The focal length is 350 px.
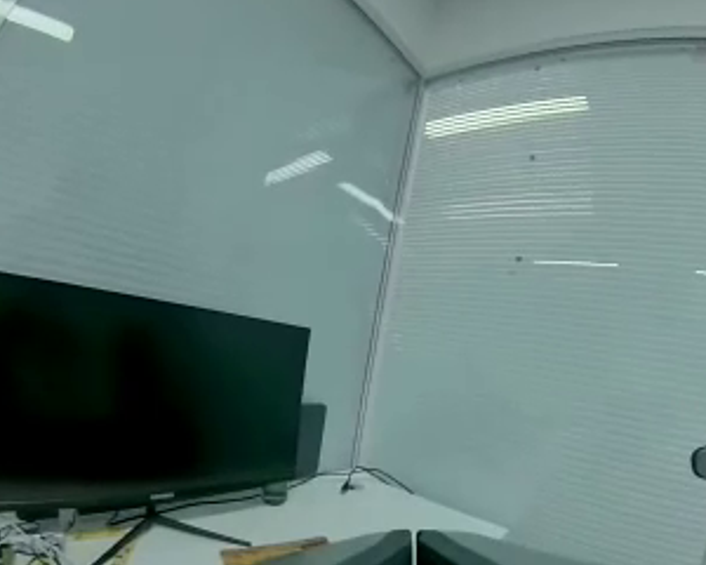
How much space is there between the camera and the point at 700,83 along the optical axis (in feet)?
2.453

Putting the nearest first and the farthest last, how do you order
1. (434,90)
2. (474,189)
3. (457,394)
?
(457,394), (474,189), (434,90)

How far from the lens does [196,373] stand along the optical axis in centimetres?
64.0

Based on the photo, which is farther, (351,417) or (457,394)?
(351,417)

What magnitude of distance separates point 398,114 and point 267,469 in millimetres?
1313

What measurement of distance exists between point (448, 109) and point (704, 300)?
1.131m

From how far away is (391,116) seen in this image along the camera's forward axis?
134.9 centimetres

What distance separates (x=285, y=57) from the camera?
99.4 centimetres

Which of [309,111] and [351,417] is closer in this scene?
[309,111]

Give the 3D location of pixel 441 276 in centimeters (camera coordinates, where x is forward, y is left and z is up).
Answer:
(117.7, -29.3, 2.5)

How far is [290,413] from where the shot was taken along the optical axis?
77.4 cm

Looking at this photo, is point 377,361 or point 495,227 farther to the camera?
point 377,361

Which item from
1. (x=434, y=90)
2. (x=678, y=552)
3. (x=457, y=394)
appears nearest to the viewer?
(x=678, y=552)

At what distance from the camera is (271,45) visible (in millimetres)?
957

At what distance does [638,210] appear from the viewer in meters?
0.805

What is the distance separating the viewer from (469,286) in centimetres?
109.7

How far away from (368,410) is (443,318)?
0.436m

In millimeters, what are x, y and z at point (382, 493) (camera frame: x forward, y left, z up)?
(971, -75, -647)

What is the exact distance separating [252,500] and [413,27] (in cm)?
186.7

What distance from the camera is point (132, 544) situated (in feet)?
1.701

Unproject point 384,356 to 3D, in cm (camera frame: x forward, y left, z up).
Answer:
(124.9, -11.0, -26.4)

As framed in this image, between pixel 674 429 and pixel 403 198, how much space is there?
3.858 feet

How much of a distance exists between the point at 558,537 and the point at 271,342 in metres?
0.911
